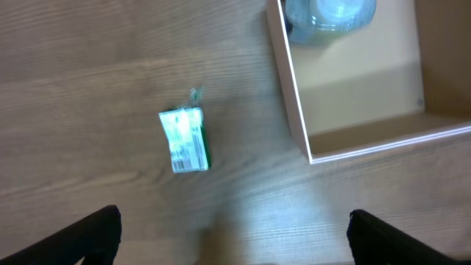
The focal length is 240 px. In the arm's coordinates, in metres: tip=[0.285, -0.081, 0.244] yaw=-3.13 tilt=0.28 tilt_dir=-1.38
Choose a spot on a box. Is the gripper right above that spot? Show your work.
Box: at (377, 89)
Spot straight below the gripper: (244, 125)
Offset right in the picture: about 0.179 m
Offset up in the picture: about 0.053 m
Picture right, in the arm's axes = (cos(yaw), sin(yaw)) = (cos(-3.13), sin(-3.13)) = (-1.000, -0.012)
Picture up, in the arm's axes = (-sin(yaw), cos(yaw)) = (0.012, -1.000)
Move = offset right * picture right + offset up * picture up = 0.179 * (-1.000, -0.012) + 0.053 * (0.012, -1.000) = (-0.178, -0.055) m
New position = tip + move = (0.285, -0.081) + (-0.178, -0.055) = (0.107, -0.136) m
Length of the move = sqrt((-0.178)^2 + (-0.055)^2) = 0.186 m
Lined up (within 0.02 m)? 0.186 >= 0.02, so no
